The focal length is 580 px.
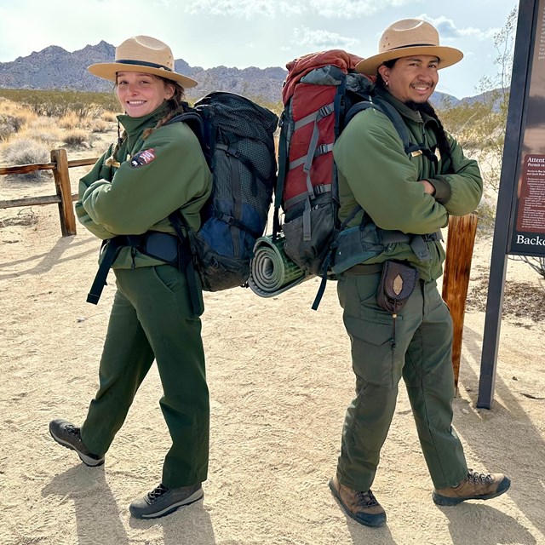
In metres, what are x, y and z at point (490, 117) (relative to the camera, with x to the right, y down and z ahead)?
(3.23, -2.30, 8.65)

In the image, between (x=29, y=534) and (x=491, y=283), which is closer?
(x=29, y=534)

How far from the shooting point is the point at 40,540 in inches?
104

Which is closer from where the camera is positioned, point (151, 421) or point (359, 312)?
point (359, 312)

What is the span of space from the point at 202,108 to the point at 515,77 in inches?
72.2

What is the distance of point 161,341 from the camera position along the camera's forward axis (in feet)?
8.70

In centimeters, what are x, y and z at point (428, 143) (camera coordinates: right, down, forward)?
(70, -58, 261)

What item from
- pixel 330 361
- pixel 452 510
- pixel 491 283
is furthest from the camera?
pixel 330 361

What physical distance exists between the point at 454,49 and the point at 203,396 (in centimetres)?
190

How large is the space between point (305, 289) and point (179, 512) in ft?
12.1

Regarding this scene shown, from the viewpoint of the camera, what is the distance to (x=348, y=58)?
263 centimetres

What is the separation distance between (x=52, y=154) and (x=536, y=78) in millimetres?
7259

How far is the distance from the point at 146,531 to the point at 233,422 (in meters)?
1.06

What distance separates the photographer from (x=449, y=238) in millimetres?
3773

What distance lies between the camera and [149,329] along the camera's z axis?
2662 millimetres

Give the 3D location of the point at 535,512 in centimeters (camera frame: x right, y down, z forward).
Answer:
(127, 116, 282)

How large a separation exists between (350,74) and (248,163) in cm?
59

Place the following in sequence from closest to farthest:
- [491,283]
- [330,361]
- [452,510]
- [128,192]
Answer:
[128,192] → [452,510] → [491,283] → [330,361]

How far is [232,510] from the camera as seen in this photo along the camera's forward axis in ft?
9.35

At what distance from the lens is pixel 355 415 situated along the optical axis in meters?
2.66

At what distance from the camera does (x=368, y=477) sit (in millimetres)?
2752

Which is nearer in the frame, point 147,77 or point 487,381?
point 147,77

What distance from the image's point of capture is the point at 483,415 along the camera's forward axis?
12.3 ft
